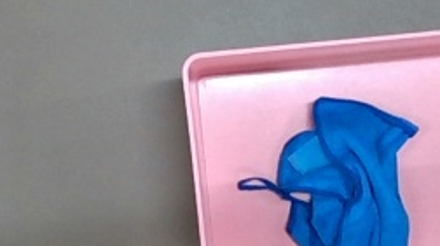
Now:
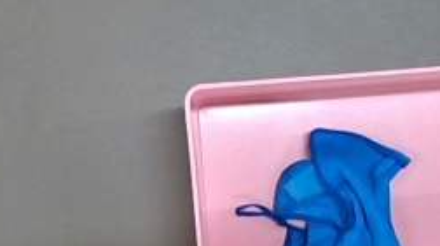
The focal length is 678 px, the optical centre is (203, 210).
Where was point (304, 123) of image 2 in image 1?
[308, 91]
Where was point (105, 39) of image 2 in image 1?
[98, 8]
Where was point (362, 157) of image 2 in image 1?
[368, 127]
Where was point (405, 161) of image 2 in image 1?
[413, 130]
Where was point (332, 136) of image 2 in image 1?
[337, 105]
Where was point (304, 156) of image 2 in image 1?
[308, 126]
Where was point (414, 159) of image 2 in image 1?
[422, 128]
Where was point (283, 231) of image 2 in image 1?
[287, 204]
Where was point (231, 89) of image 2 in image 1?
[230, 58]
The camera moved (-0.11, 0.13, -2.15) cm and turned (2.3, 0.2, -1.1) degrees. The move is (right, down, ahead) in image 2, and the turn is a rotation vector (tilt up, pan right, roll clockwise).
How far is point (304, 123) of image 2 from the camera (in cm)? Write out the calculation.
Same point in image 1: (308, 91)
Lens distortion: small
With the camera's turn undone = (308, 91) rotated by (-2.3, -0.2, 1.1) degrees = (307, 121)
Disparity in x = 307 - 304 = 3 px, too small to triangulate
Depth by eye ≈ 63.5 cm
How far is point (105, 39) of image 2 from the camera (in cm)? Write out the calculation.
Same point in image 1: (98, 8)
Lens distortion: small
With the camera's turn undone = (98, 8) rotated by (-2.3, -0.2, 1.1) degrees = (100, 35)
Disparity in x = 100 - 105 = -5 px, too small to triangulate
Depth by eye ≈ 62.5 cm
